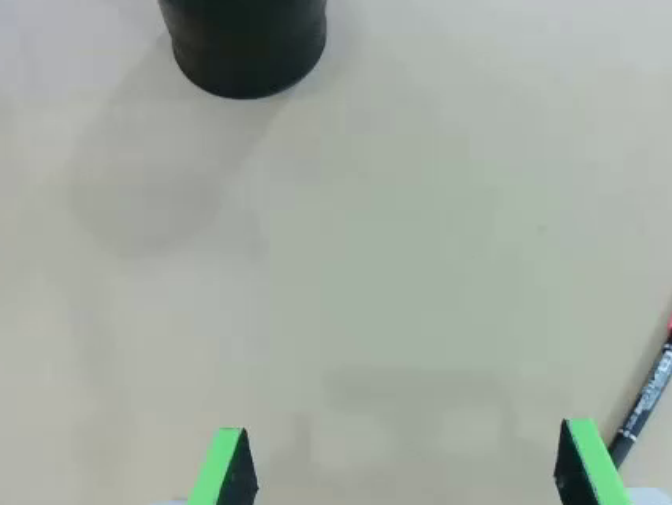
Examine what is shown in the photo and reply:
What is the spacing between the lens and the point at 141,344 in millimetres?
259

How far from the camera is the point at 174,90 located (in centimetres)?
28.2

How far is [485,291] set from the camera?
271 mm

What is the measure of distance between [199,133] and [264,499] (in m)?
0.179

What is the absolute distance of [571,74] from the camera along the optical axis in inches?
11.66

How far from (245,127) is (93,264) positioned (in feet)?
0.330

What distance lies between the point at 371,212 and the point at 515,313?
0.282ft

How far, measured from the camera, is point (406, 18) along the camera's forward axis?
296 millimetres

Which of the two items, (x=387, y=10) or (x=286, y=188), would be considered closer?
(x=286, y=188)

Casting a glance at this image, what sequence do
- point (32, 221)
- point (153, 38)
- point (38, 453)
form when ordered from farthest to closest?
point (153, 38), point (32, 221), point (38, 453)

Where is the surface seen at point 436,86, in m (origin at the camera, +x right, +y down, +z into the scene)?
(0.051, -0.088, 0.290)

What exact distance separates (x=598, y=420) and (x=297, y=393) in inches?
6.01

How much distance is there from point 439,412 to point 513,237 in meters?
0.094

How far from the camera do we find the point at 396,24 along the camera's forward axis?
0.969 feet

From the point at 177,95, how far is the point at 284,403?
0.162 metres

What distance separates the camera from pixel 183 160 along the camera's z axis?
0.276m

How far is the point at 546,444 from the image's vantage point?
259 mm

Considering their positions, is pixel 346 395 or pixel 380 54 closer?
pixel 346 395

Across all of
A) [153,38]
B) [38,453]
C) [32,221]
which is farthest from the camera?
[153,38]

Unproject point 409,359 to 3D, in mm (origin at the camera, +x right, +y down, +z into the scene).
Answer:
(34, 50, 264)

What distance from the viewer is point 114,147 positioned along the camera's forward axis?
275 mm

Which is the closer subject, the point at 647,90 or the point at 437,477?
the point at 437,477

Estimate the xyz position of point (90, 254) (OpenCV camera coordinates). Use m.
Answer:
(-0.121, 0.000, 0.265)
